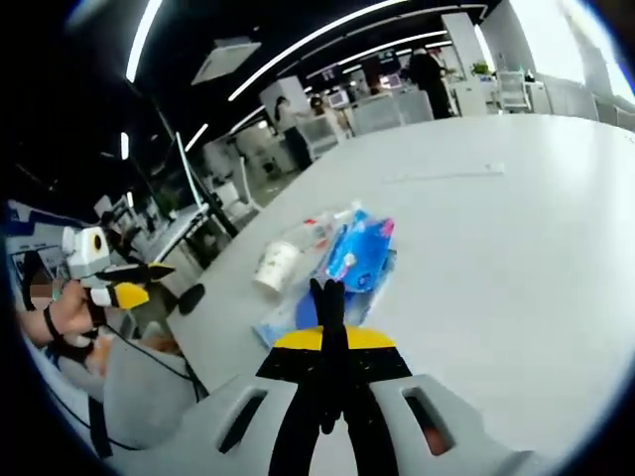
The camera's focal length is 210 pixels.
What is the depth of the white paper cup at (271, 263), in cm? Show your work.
Physical size ≈ 5.6 cm
Endpoints: (261, 259), (292, 273)
Apparent size = sqrt((292 - 261)^2 + (273 - 259)^2) = 34 px
Depth = focal length * physical size / apparent size = 210 * 5.6 / 34 = 34.6 cm
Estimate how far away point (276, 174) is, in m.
4.319
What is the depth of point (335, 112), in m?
2.457
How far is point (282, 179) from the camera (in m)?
3.894
